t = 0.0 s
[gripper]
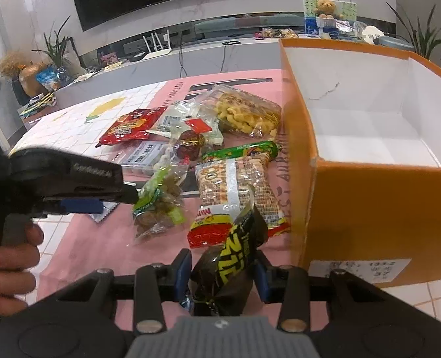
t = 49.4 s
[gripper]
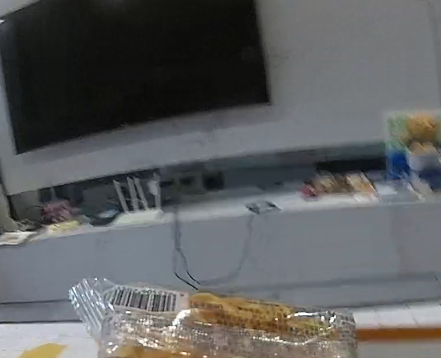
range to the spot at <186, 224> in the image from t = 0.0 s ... 8.5 inches
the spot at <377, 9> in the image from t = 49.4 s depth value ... 61.5 inches
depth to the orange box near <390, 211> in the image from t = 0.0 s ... 3.3 inches
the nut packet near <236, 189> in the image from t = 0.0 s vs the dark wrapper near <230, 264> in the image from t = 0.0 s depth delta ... 3.6 inches
